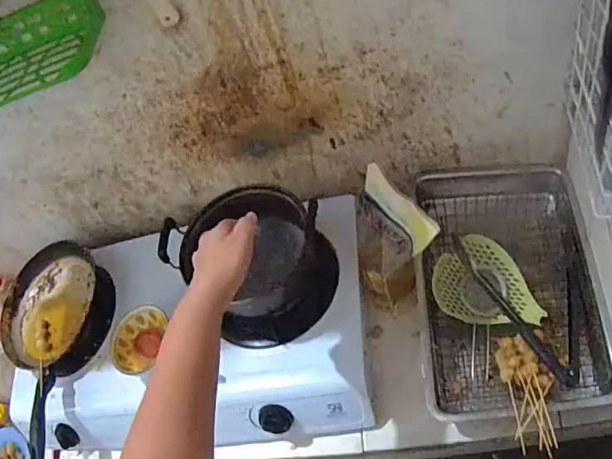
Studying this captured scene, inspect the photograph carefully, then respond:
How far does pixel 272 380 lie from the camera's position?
0.716 metres

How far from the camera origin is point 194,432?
385mm

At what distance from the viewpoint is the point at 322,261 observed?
78.9cm

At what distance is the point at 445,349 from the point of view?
728 mm

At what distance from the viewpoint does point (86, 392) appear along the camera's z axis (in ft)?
2.673

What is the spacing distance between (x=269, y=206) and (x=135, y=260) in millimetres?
259

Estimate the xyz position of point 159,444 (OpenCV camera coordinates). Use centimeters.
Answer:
(-12.2, 16.1, 36.7)

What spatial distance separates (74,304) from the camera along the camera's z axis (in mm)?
886

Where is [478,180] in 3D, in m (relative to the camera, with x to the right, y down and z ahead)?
(0.304, -0.094, 0.880)

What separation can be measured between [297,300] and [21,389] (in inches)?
22.68

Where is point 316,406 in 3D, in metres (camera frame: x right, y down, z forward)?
(0.011, 0.252, 0.702)

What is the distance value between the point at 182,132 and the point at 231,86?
0.409ft

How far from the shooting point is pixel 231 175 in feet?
2.932

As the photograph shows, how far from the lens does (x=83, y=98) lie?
2.399 ft

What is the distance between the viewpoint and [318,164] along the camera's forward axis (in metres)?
0.867
